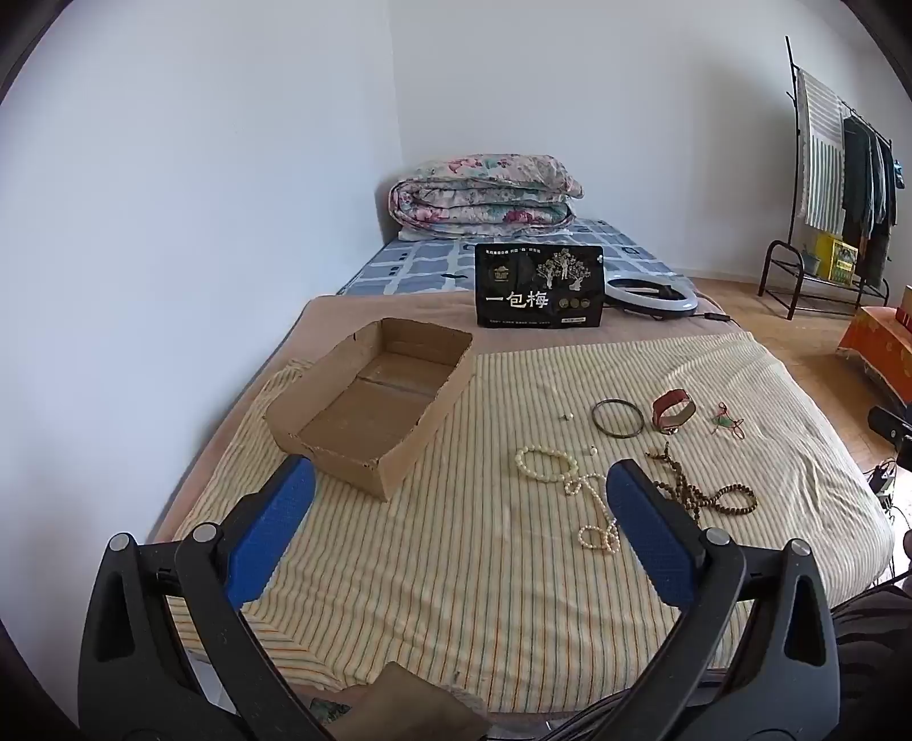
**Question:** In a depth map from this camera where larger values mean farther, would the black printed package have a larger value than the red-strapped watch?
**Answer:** yes

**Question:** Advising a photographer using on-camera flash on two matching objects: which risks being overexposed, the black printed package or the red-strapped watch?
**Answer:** the red-strapped watch

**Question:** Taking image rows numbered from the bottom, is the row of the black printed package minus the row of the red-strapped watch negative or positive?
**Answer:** positive

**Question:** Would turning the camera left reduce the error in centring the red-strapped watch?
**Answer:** no

